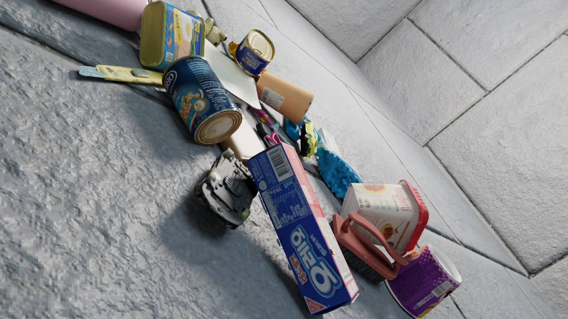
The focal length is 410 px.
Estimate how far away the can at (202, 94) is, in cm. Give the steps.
Edge pixels: (176, 60), (226, 138)
Real span ≈ 13.2 cm
Apparent span = sqrt((226 - 176)^2 + (138 - 60)^2) = 93 px
Distance from the camera = focal length * real span / apparent span = 410 * 13.2 / 93 = 58.2 cm
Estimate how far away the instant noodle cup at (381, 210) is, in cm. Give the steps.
Edge pixels: (339, 214), (429, 214)
Real span ≈ 16.3 cm
Apparent span = 429 - 339 = 90 px
Distance from the camera = focal length * real span / apparent span = 410 * 16.3 / 90 = 74.3 cm
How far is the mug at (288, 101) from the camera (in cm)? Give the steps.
Edge pixels: (255, 83), (308, 109)
Real span ≈ 12.7 cm
Apparent span = sqrt((308 - 255)^2 + (109 - 83)^2) = 59 px
Distance from the camera = focal length * real span / apparent span = 410 * 12.7 / 59 = 88.3 cm
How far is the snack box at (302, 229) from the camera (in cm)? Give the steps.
Edge pixels: (266, 149), (337, 308)
Real span ≈ 21.7 cm
Apparent span = sqrt((337 - 266)^2 + (308 - 149)^2) = 174 px
Distance from the camera = focal length * real span / apparent span = 410 * 21.7 / 174 = 51.1 cm
